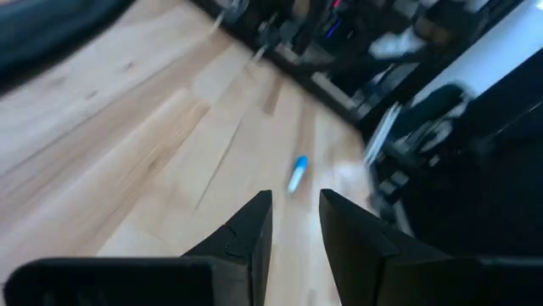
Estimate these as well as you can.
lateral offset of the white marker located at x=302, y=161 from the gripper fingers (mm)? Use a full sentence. In the left-right direction, the white marker located at x=302, y=161 is displaced from the claw by 32 mm right.
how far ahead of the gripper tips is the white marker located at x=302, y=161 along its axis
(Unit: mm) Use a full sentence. Moving straight along its axis, the tool tip reaches the level of the white marker located at x=302, y=161 after 282 mm.
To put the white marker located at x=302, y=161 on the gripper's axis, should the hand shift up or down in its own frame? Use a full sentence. To aim directly at the white marker located at x=302, y=161, the end effector must shift, in its own frame, down.
